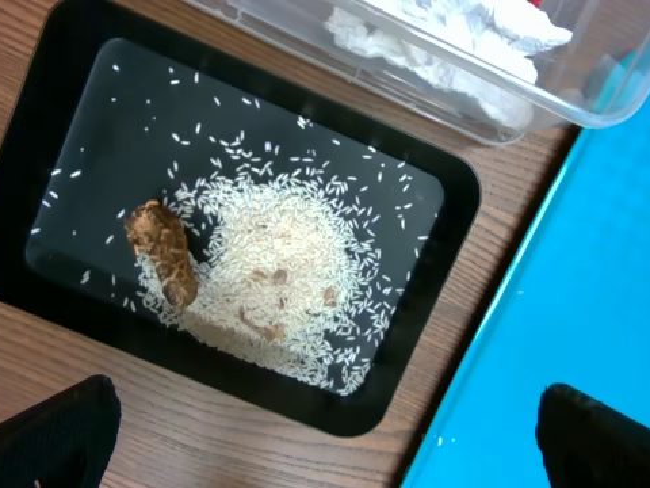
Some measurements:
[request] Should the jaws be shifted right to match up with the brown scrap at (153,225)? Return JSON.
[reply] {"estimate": false}
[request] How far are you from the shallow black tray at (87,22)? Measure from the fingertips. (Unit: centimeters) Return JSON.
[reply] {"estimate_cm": 27.5}
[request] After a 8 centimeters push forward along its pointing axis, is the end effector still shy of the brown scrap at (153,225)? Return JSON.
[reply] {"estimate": true}
